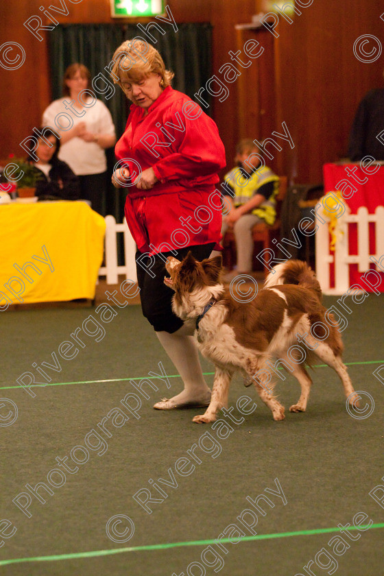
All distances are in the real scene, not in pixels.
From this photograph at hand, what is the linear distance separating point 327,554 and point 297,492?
32.1 inches

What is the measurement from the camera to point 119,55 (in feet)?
19.1

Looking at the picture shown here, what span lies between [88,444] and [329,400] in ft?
4.95

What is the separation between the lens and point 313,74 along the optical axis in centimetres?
1535

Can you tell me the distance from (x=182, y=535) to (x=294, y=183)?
467 inches

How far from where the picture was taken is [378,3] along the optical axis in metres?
15.4

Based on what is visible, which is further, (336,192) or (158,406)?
(336,192)

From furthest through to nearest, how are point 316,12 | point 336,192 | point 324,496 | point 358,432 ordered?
point 316,12 > point 336,192 > point 358,432 > point 324,496

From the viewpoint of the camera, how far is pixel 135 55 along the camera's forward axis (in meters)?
5.80

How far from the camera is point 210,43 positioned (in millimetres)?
16375

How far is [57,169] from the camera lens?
13187mm

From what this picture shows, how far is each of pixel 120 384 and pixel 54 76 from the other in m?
9.06

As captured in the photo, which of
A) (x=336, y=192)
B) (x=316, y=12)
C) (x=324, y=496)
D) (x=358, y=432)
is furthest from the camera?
(x=316, y=12)

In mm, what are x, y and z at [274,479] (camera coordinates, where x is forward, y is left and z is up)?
(4793, -271, -628)

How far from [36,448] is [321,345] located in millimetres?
1435

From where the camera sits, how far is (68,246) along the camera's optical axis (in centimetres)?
1188

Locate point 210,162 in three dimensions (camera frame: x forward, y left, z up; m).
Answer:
(5.80, -0.07, 0.50)

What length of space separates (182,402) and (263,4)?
33.0 ft

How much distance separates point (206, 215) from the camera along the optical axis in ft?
19.7

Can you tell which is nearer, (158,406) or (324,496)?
(324,496)

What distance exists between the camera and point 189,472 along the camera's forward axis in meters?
5.00

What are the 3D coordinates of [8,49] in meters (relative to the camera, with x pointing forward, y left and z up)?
(16.02, 2.01, 2.61)

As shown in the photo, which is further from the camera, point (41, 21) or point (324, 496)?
point (41, 21)
